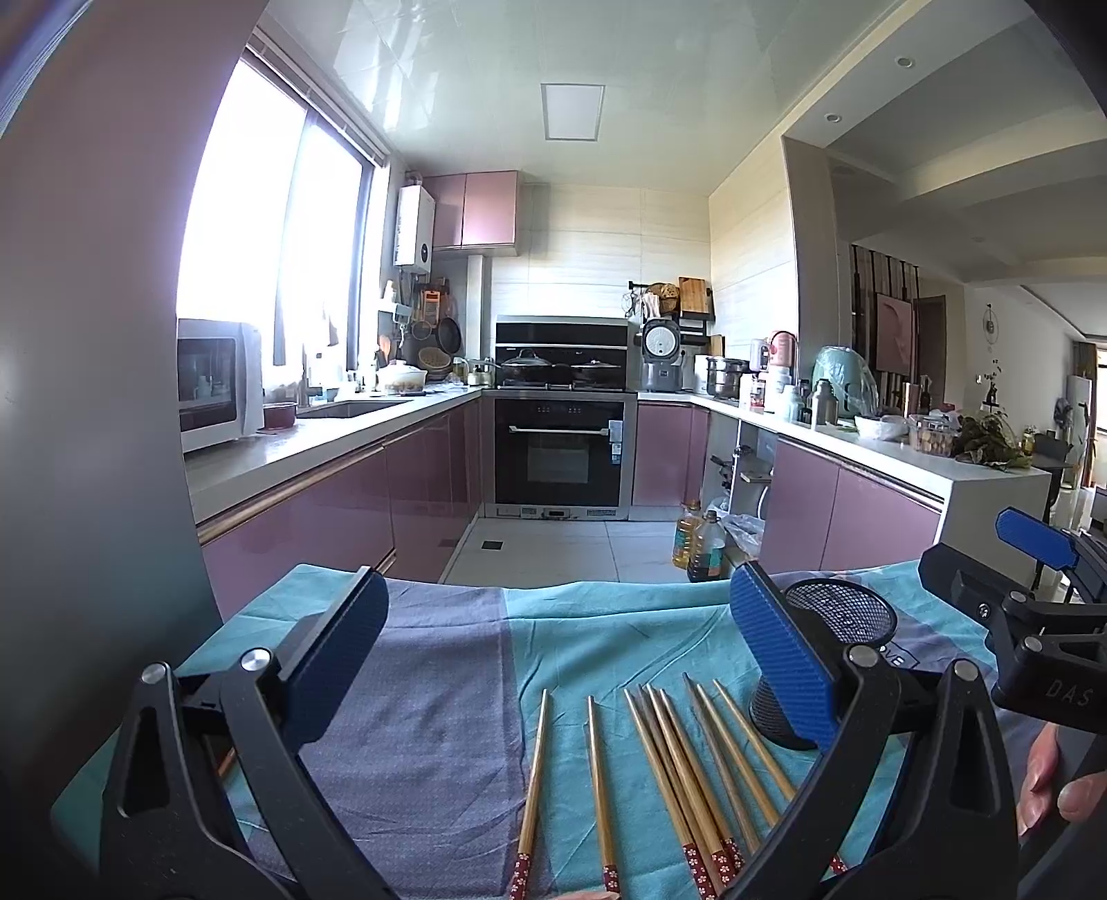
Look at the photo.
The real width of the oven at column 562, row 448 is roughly eighty-five centimetres.
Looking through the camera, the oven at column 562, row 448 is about two hundred fifty-four centimetres away.
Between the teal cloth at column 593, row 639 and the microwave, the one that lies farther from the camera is the microwave.
